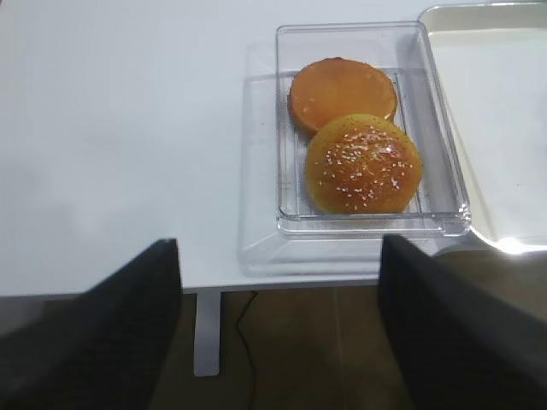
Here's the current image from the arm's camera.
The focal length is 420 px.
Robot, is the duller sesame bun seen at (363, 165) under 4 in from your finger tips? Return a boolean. false
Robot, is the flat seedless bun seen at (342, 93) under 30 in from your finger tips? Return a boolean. true
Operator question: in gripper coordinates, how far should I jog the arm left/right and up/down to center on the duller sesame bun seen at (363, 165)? right 2.5 in, then down 1.0 in
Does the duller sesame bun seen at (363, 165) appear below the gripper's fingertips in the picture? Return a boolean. false
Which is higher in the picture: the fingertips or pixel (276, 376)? the fingertips
